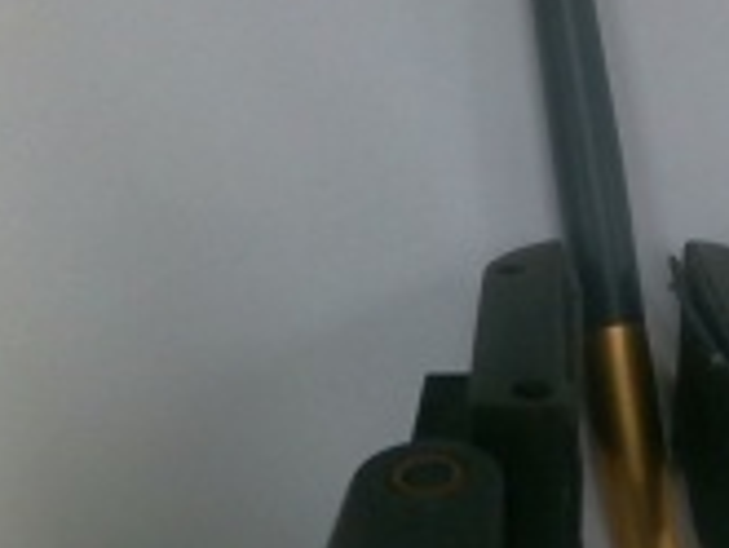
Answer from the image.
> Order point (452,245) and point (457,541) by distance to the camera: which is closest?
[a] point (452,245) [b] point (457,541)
b
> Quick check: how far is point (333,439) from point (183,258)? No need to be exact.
1 inch
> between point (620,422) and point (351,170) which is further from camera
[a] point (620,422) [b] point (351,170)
b
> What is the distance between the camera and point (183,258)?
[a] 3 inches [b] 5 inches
b
